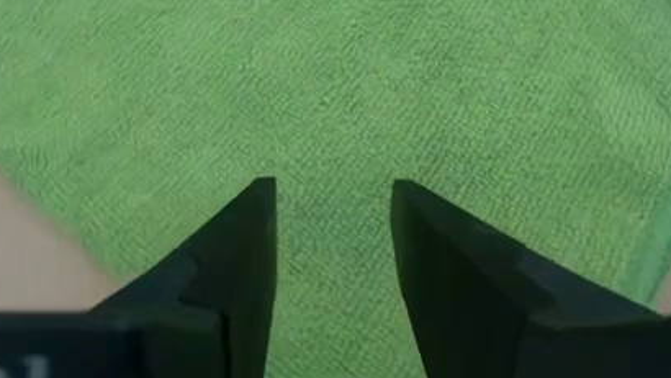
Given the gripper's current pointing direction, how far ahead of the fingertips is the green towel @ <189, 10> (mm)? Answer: 81 millimetres
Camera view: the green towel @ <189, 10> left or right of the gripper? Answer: left
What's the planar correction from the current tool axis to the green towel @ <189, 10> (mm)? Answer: left: 44 millimetres and up: 30 millimetres
